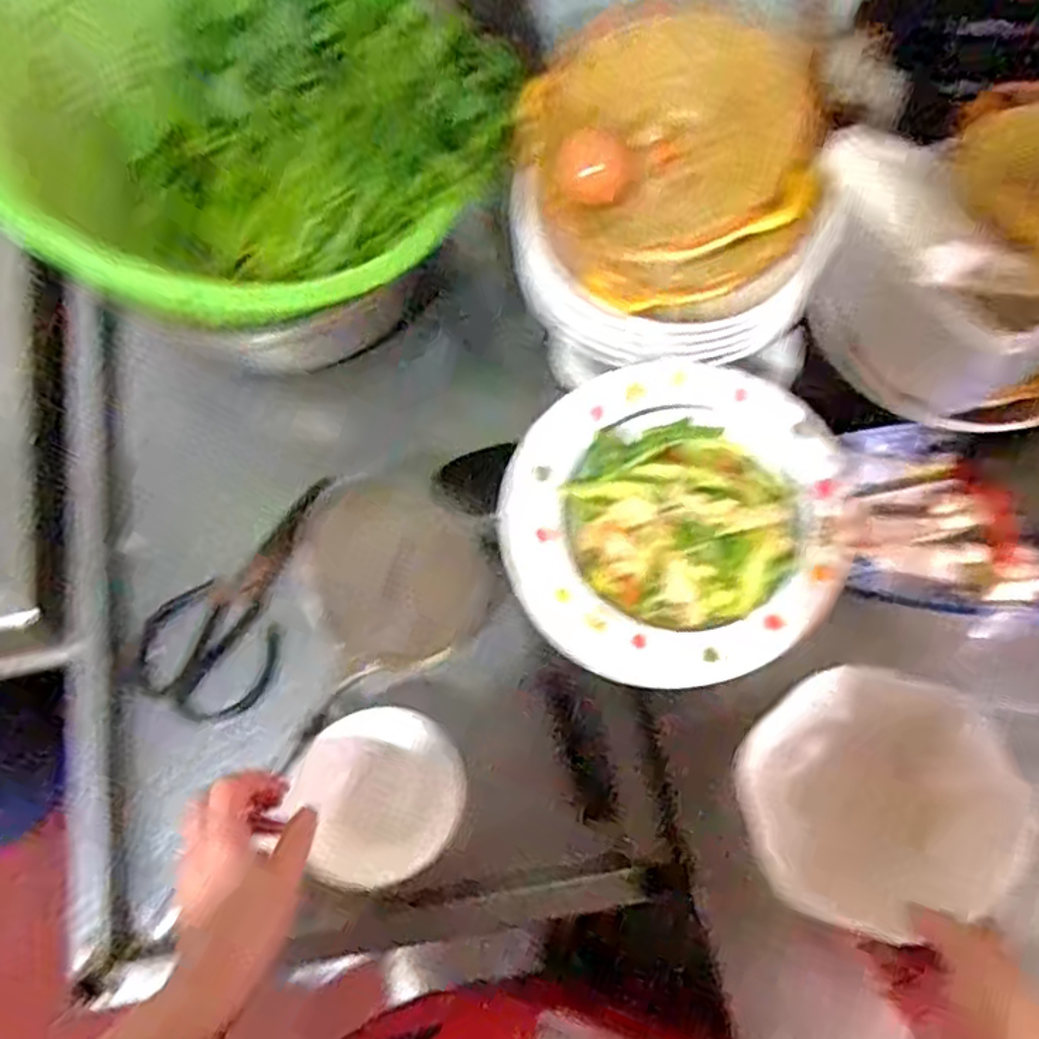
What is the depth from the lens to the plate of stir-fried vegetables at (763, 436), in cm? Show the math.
Edge pixels: (496, 516), (840, 516)
Actual span across the view ≈ 22.2 cm
Span in pixels = 840 - 496 = 344 px
Focal length ≈ 830 px
Depth = focal length × actual span / span in pixels = 830 × 22.2 / 344 = 53.6 cm
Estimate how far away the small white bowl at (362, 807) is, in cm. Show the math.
Edge pixels: (272, 814), (462, 813)
Actual span across the view ≈ 13.7 cm
Span in pixels = √((462 - 272)² + (814 - 813)²) = 190 px
Depth = focal length × actual span / span in pixels = 830 × 13.7 / 190 = 59.8 cm
